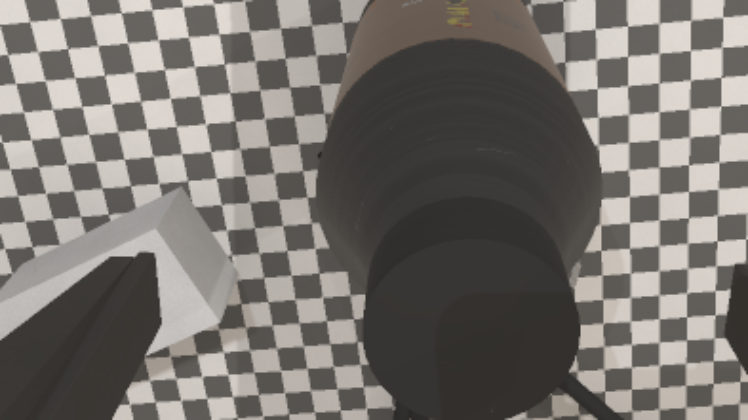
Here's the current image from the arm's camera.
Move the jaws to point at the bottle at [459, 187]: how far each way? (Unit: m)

right 0.003, up 0.003

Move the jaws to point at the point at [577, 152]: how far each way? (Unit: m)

right 0.024, up 0.001

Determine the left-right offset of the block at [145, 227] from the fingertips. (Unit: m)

left 0.082

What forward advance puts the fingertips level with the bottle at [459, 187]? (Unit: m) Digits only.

0.026

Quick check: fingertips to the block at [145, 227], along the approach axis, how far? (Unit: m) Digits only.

0.133

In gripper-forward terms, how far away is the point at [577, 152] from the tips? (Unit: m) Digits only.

0.046

